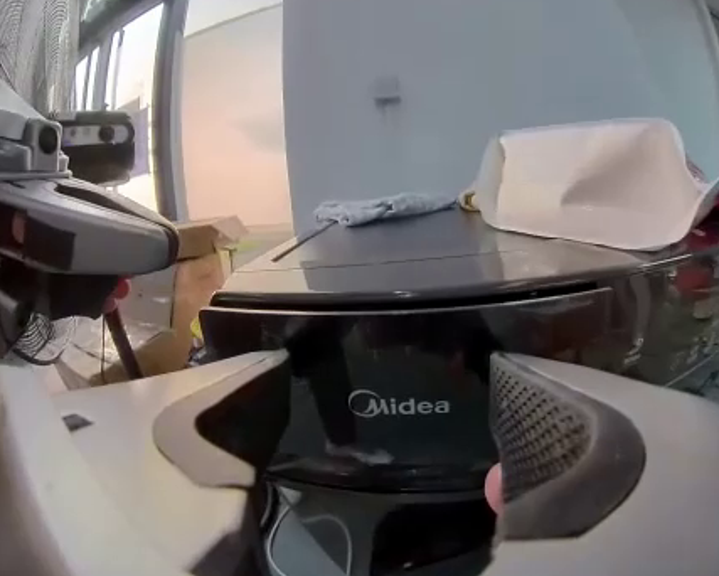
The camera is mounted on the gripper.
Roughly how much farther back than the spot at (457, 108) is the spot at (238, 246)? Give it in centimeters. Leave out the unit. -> 48.0
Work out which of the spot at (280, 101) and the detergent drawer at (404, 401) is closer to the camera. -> detergent drawer at (404, 401)
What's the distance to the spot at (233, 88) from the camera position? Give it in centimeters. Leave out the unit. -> 107.0
